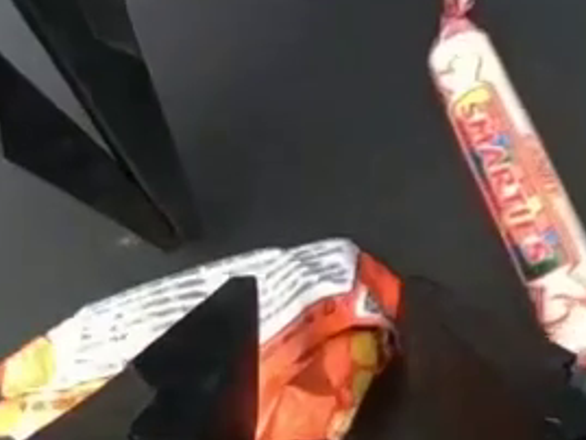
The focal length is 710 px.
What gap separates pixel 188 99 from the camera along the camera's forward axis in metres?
0.157

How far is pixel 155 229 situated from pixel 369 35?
0.063 metres

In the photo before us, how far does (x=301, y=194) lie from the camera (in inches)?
5.60

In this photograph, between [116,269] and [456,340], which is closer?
[456,340]

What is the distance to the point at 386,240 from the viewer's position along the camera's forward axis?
0.442 feet

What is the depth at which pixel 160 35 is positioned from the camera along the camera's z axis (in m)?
0.166

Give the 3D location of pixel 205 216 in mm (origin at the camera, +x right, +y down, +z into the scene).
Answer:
(-18, -1, 146)

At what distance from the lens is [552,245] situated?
116mm

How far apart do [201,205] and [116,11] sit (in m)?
0.050

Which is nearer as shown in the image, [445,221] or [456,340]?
[456,340]

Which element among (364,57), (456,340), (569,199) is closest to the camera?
(456,340)

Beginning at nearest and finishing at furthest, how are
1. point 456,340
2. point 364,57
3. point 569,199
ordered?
point 456,340 → point 569,199 → point 364,57

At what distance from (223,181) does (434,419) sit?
0.230 ft

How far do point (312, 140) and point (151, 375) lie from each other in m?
0.083

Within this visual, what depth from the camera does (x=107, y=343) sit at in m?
0.127

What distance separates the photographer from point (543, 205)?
0.119 m

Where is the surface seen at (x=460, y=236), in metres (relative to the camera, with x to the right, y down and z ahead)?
(0.031, 0.003, 0.132)

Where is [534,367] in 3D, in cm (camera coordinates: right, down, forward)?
(2.5, 1.5, 7.5)

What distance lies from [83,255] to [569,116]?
102 mm

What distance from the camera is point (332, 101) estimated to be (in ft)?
0.486

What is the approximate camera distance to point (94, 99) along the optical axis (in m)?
0.111

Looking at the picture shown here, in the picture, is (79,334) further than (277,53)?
No

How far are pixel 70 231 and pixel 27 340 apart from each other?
24 mm
